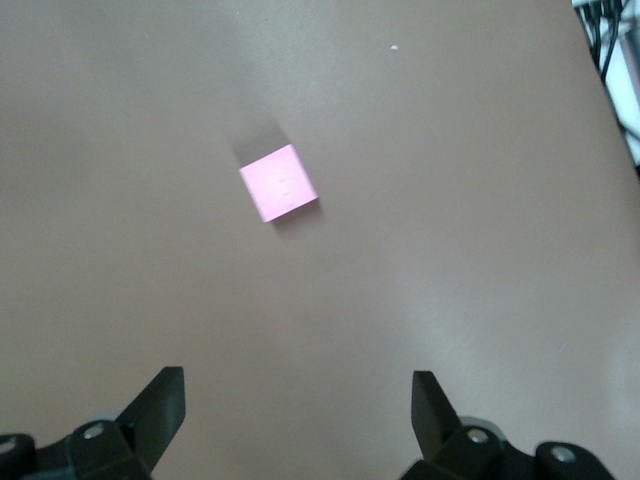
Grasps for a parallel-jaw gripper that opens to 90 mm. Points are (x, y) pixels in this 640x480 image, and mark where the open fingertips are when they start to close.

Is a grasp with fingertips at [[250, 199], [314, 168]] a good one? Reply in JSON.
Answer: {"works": true}

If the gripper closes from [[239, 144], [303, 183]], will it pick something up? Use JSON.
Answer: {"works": false, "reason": "finger_hits_object"}

